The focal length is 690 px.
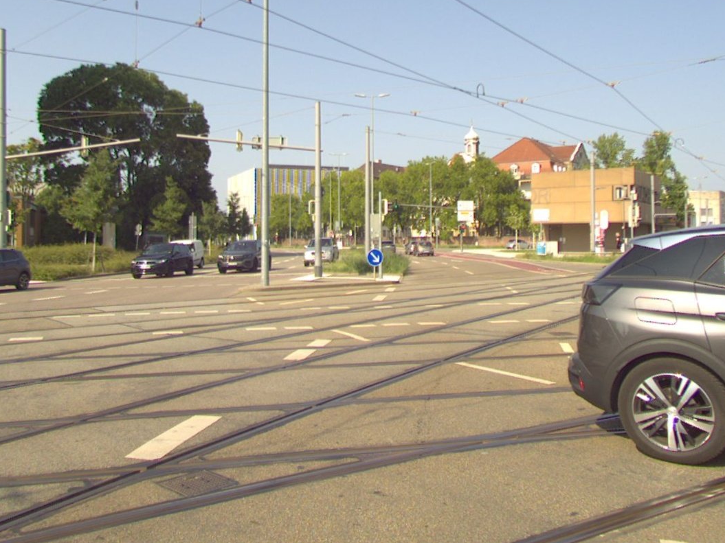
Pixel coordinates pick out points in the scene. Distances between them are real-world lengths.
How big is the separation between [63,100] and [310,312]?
64.2 m

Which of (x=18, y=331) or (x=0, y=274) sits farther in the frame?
(x=0, y=274)

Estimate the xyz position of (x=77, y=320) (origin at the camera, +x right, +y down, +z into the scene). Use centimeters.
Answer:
(-524, 89, 1233)

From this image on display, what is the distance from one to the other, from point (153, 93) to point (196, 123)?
6834 mm

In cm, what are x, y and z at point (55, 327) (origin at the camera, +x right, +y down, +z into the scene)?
(-515, 91, 1124)

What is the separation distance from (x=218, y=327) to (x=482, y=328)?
419 cm

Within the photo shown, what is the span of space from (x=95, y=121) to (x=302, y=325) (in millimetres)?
62648

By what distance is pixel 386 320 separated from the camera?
11.9m

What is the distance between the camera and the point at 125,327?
36.1 ft

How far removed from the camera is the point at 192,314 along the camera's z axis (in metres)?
13.2

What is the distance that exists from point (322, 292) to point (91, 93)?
181 ft

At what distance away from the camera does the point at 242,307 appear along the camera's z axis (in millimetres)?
14664

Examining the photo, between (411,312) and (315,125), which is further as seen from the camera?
(315,125)

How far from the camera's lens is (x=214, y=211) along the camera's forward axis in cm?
6022

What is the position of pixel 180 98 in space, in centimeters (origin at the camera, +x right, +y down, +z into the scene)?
(-2057, -1894, 7499)

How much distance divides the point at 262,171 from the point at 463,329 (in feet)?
40.5

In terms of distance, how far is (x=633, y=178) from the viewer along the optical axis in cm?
6123

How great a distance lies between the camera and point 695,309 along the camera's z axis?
15.2ft

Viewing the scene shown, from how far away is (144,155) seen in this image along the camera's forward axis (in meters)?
65.3

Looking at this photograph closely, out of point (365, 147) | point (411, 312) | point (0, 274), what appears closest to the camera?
point (411, 312)

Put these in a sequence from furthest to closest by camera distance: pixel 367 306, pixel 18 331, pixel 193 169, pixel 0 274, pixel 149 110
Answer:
1. pixel 149 110
2. pixel 193 169
3. pixel 0 274
4. pixel 367 306
5. pixel 18 331

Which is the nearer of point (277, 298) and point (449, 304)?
point (449, 304)

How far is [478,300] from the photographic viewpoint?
16555 millimetres
